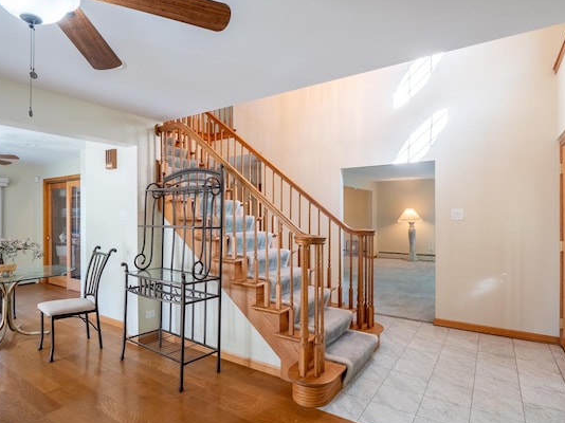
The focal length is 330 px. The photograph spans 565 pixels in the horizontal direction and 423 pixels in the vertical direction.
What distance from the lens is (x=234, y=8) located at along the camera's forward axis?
1.70 m

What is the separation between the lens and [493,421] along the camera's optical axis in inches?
90.2

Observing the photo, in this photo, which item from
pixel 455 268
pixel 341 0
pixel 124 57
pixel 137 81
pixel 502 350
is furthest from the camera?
pixel 455 268

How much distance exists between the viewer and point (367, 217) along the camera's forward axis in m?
10.2

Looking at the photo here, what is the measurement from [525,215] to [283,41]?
11.0 feet

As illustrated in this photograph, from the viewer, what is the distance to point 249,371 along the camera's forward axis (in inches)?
115

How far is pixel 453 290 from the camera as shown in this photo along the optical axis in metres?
4.16

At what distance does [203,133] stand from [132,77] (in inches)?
88.1

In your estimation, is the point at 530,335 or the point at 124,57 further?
the point at 530,335

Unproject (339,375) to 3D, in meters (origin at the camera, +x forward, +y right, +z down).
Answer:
(2.54, 0.42, 1.24)

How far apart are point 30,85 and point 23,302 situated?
3875 millimetres

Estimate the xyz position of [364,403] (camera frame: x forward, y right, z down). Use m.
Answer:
(2.46, 0.59, 1.39)

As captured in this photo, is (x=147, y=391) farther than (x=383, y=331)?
No

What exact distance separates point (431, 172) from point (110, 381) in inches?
234

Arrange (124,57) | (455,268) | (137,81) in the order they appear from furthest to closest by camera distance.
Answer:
(455,268) → (137,81) → (124,57)

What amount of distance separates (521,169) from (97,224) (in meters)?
4.96

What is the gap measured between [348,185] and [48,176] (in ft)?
18.9

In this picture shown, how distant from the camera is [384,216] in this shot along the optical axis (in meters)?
10.4

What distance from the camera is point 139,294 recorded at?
2.97 meters

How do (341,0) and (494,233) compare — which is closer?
(341,0)

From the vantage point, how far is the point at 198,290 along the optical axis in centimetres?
335

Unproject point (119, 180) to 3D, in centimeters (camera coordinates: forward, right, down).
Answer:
(371, -188, -36)

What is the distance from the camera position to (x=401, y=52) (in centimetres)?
222
